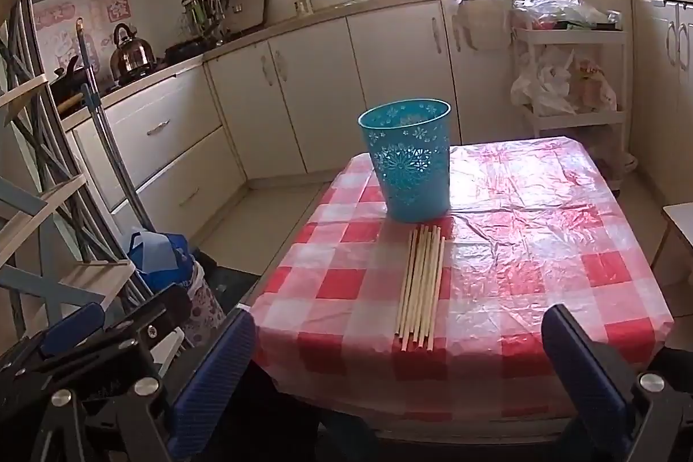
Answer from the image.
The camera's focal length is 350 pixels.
Can you estimate how wide the blue basket at (407, 136) actually is, in mm? Answer in a sentence.
=> The blue basket at (407, 136) is roughly 110 millimeters across.
